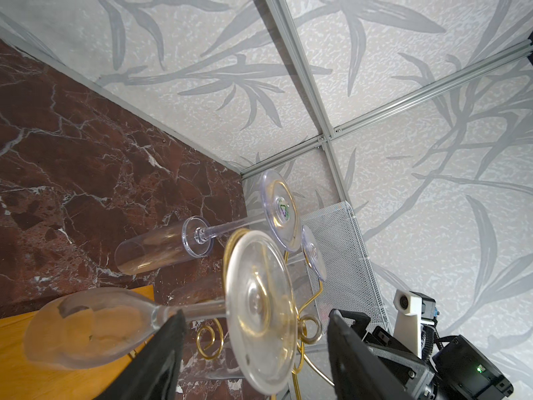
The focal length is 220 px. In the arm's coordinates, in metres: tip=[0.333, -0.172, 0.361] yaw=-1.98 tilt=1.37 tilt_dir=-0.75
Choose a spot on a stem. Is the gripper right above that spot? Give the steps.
Stem: at (206, 234)
Going straight down, the gripper lands at: (239, 331)
Offset right in the picture: about 0.067 m, ignoring height (the point only appears left of the landing spot because of the viewpoint)
Offset up in the picture: about 0.113 m
Picture right, in the arm's axes = (cos(yaw), sin(yaw)) = (cos(-1.98), sin(-1.98)) = (-0.398, -0.917)
Picture up, in the arm's axes = (-sin(yaw), cos(yaw)) = (0.917, -0.398)
Move = offset right * picture right + offset up * picture up = 0.067 * (-0.398, -0.917) + 0.113 * (0.917, -0.398) = (0.077, -0.106) m
New position = tip + move = (0.333, -0.172) + (0.077, -0.106) = (0.410, -0.278) m
Length of the move = sqrt(0.077^2 + (-0.106)^2) = 0.131 m
Lined up (within 0.02 m)? 0.131 >= 0.02, so no
